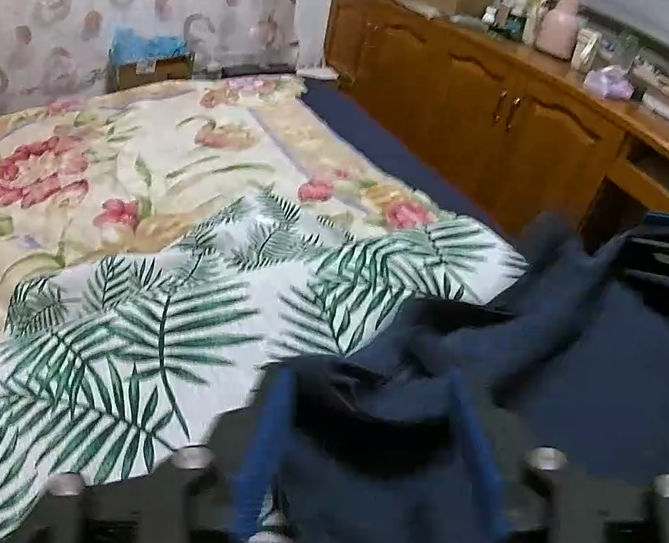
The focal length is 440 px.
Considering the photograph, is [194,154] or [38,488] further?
[194,154]

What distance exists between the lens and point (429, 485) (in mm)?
157

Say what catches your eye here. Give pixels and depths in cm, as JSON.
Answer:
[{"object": "cluttered wooden cabinet", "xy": [496, 103], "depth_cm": 129.7}]

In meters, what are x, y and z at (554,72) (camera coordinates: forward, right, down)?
(1.147, 0.674, -0.624)

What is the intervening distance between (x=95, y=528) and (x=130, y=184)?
2.692ft

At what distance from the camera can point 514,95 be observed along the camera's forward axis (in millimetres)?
1231

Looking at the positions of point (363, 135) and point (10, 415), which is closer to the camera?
point (10, 415)

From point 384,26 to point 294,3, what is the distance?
440 mm

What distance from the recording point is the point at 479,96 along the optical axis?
1.343 metres

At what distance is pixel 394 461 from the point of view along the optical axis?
167mm

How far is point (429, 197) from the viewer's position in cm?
90.1

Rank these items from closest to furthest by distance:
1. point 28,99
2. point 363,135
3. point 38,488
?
1. point 38,488
2. point 363,135
3. point 28,99

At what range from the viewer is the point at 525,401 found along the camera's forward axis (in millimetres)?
184

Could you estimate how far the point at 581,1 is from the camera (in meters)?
1.281

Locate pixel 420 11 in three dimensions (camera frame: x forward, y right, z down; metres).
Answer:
(1.431, 0.307, -0.979)

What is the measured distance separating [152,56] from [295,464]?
171.5cm

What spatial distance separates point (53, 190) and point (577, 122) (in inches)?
52.42

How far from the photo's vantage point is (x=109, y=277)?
532 millimetres
